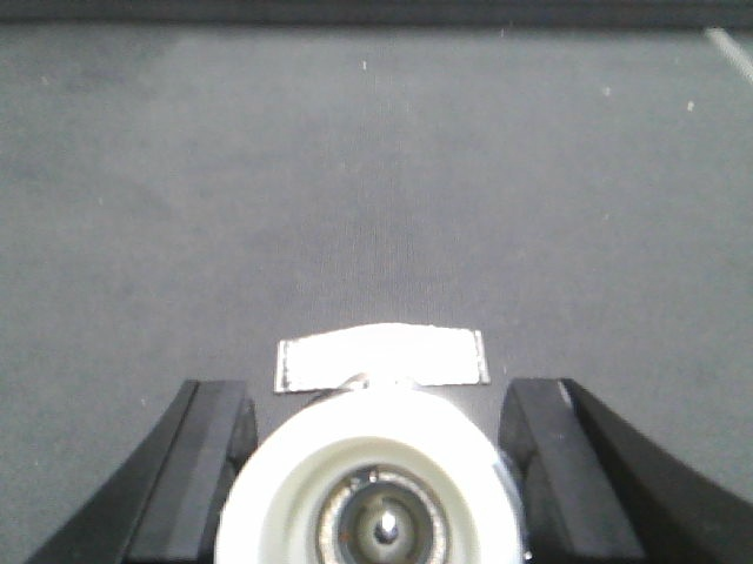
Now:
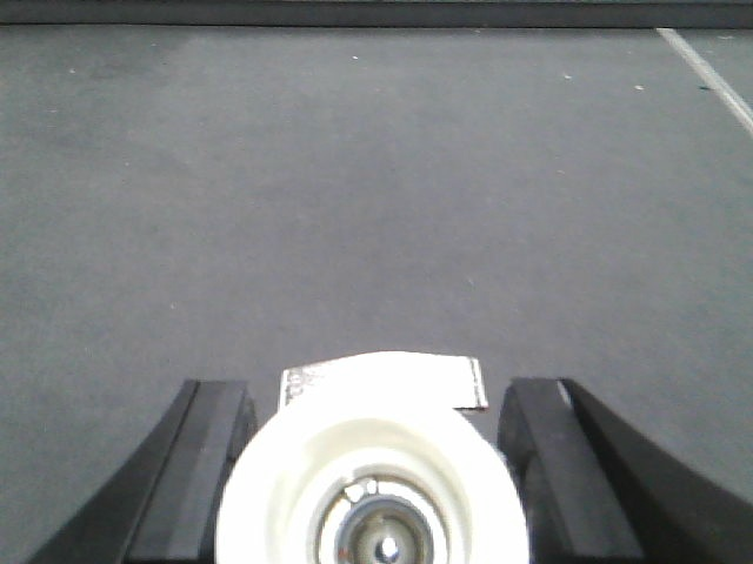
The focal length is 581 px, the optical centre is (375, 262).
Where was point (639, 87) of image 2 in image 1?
[689, 104]
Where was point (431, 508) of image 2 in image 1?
moved
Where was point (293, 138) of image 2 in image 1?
[294, 168]
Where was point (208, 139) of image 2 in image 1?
[197, 169]
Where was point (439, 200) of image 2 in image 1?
[464, 253]
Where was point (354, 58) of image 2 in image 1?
[363, 64]
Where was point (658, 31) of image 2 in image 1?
[707, 32]
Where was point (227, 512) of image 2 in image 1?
on the gripper
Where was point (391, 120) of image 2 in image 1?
[406, 145]
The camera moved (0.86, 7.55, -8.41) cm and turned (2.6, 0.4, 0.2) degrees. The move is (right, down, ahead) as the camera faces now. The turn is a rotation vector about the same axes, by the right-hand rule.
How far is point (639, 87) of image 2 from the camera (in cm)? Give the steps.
Same point in image 1: (689, 104)
Lens distortion: small
Corrected for the turn = (689, 104) rotated by (-2.6, -0.4, -0.2) degrees = (680, 131)
Parallax in y = 131 − 87 = 44 px
Pixels from centre = 131 − 262 = -131 px
Depth = (focal length × move down − pixels from centre × move ahead) / parallax = (581 × 7.55 − (-131) × (-8.41)) / 44 = (4386.55 − 1101.71) / 44 = 3284.84 / 44 = 74.7 cm
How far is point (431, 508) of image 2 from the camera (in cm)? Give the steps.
Same point in image 1: it moved, so can't triangulate
Depth ≈ 9.5 cm
